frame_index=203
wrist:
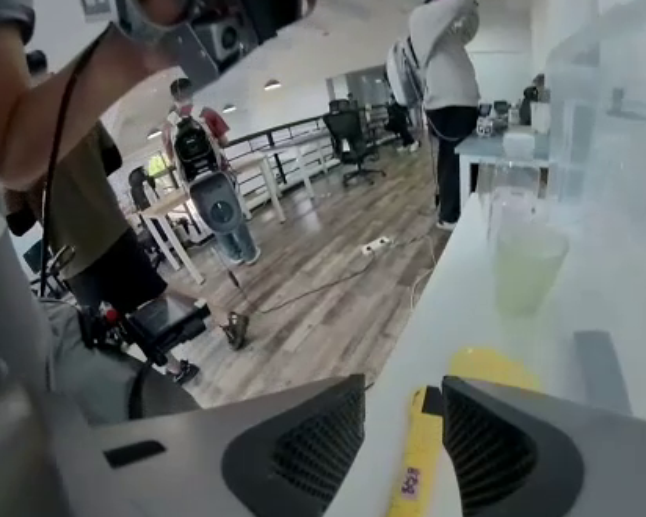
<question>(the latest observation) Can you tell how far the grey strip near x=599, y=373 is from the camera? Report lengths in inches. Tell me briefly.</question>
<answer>Somewhere near 4.6 inches.</answer>
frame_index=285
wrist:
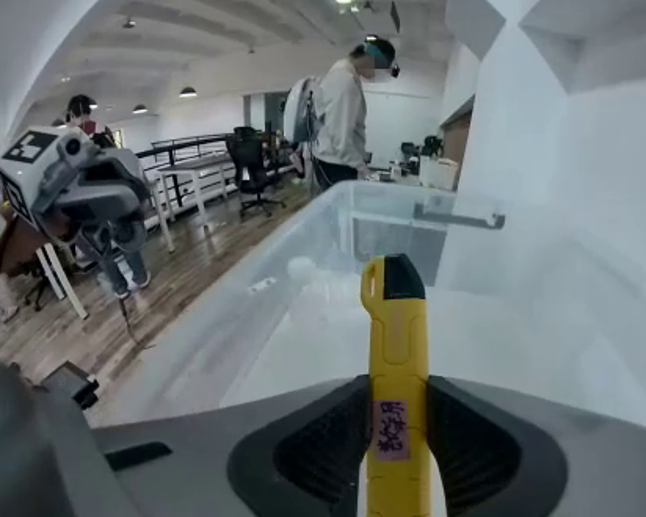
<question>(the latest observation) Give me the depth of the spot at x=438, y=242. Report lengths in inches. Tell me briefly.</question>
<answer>Its depth is about 16.7 inches.</answer>
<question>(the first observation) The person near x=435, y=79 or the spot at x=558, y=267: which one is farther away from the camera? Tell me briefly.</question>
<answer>The person near x=435, y=79 is the more distant one.</answer>
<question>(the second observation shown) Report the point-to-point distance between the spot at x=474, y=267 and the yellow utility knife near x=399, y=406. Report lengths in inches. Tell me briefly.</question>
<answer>Close to 17.9 inches.</answer>
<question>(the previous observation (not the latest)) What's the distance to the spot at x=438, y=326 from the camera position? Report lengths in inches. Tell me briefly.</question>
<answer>The depth is 9.9 inches.</answer>
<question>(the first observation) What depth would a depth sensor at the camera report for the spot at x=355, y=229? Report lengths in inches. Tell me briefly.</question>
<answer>The depth is 84.2 inches.</answer>
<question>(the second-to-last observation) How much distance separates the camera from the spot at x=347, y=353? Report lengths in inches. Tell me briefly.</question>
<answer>It's 44.9 inches away.</answer>
